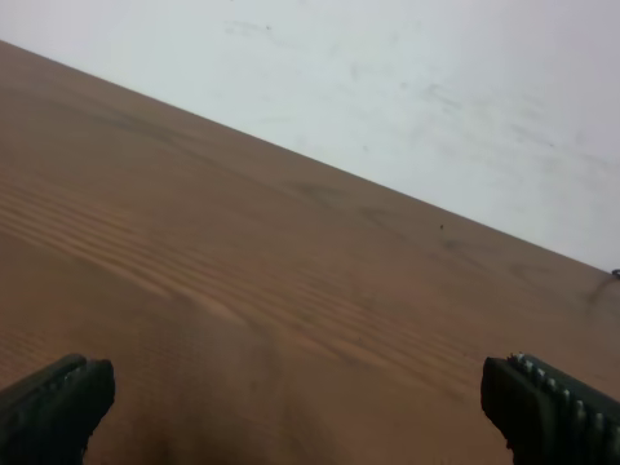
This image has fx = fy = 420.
### Find the depth of the spot at pixel (496, 91). Answer in centimeters.
Close to 53.6 centimetres.

### Which object, the spot at pixel (26, 40) or the spot at pixel (20, 168), has more distance to the camera?
The spot at pixel (26, 40), it's more distant.

### Is the spot at pixel (406, 386) more remote from the camera than the spot at pixel (218, 102)?
no

